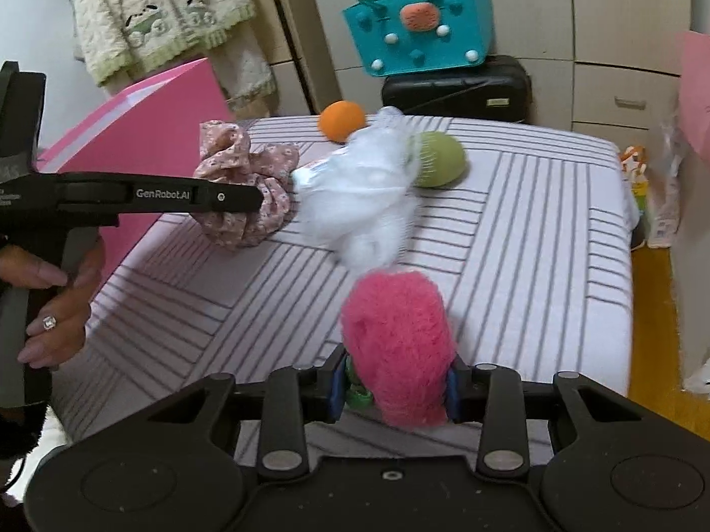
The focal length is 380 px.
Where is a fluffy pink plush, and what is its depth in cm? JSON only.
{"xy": [398, 340], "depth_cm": 11.1}
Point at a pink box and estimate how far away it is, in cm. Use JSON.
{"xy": [146, 129], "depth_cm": 28.3}
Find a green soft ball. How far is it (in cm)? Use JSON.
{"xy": [443, 158], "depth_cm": 24.2}
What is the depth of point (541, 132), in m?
0.299
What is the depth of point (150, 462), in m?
0.048
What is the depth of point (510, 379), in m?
0.088
